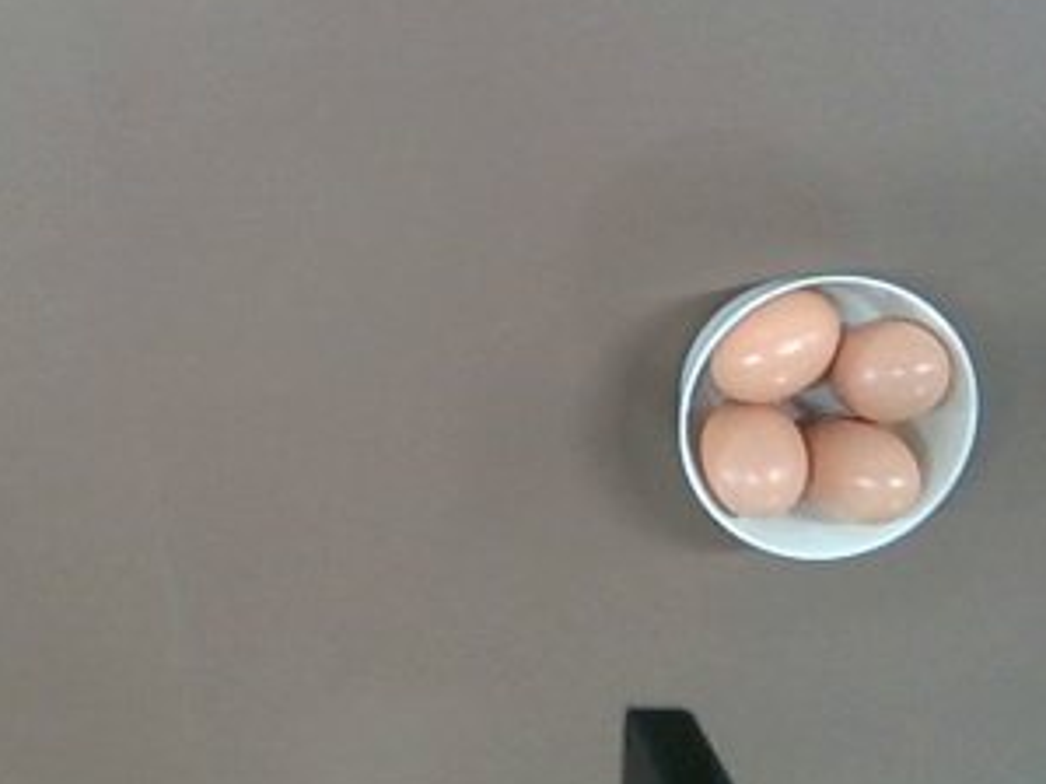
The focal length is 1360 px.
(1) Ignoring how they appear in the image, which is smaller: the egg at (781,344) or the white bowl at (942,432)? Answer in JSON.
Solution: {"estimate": "egg"}
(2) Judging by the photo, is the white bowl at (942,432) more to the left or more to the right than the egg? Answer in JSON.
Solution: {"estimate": "right"}
